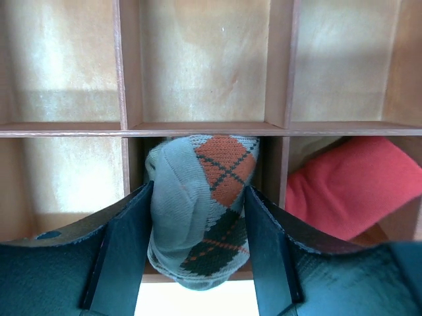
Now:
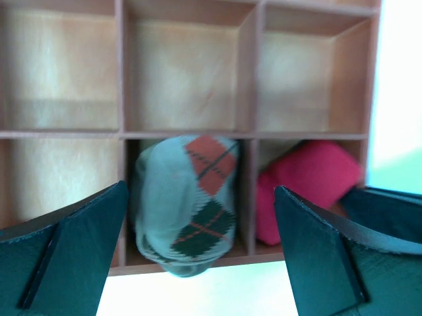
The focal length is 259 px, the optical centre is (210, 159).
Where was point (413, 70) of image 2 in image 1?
out of view
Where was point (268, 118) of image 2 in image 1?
[307, 104]
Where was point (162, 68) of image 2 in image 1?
[178, 46]
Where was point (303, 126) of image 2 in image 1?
[351, 114]
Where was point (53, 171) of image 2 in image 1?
[65, 166]
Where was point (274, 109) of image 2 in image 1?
[315, 93]
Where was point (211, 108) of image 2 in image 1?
[236, 94]
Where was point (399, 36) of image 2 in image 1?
out of view
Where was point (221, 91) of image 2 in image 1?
[249, 72]
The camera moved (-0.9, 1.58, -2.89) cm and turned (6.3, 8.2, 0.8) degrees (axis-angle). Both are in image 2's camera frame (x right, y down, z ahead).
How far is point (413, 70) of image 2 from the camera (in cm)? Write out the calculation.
In image 1: out of view, so can't triangulate
Depth ≈ 23.5 cm
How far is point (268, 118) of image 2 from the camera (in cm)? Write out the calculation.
In image 1: (307, 104)
Lens distortion: small
With the camera's turn undone = (307, 104) rotated by (-6.3, -8.2, -0.8) degrees = (265, 134)
Shift in y = 134 - 118 = 16 px
Pixels from centre = 134 - 159 = -25 px
Depth = (focal length · move down - pixels from centre · move ahead) / shift = (259 · 1.58 - (-25) · (-2.89)) / 16 = (409.22 - 72.25) / 16 = 336.97 / 16 = 21.1 cm
